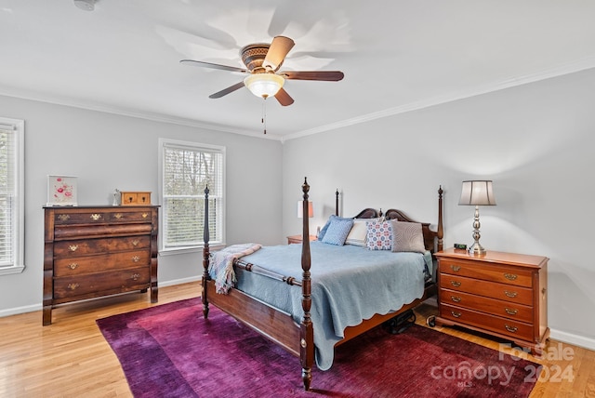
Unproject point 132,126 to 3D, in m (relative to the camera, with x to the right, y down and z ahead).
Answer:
(-2.29, -1.00, 4.37)

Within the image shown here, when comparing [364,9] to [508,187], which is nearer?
[364,9]

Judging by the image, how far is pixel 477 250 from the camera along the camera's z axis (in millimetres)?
3168

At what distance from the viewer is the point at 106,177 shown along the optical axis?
414 cm

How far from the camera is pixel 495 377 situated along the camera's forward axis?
7.74 feet

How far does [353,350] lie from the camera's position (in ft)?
9.11

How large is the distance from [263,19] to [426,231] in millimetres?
2996

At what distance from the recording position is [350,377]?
7.72ft

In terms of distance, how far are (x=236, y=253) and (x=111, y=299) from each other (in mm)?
2170

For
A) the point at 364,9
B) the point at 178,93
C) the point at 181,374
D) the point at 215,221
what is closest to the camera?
the point at 364,9

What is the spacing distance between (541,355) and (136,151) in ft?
16.6

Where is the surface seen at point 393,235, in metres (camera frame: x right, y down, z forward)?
(1.12, 0.43, 3.66)

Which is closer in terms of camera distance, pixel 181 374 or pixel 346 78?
pixel 181 374

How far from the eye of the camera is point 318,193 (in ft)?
17.7

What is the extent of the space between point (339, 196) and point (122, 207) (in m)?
3.05

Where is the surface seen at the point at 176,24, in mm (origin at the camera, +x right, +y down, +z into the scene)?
(-829, -1192, 2154)

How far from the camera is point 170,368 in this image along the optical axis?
2480 mm

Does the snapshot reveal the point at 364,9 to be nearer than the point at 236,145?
Yes

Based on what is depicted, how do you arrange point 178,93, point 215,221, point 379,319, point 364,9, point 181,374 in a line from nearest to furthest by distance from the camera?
1. point 364,9
2. point 181,374
3. point 379,319
4. point 178,93
5. point 215,221

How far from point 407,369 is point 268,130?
4.21 m

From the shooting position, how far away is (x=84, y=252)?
358 cm

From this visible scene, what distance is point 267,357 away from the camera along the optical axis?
8.69 feet

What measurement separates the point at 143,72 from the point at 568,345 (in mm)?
4644
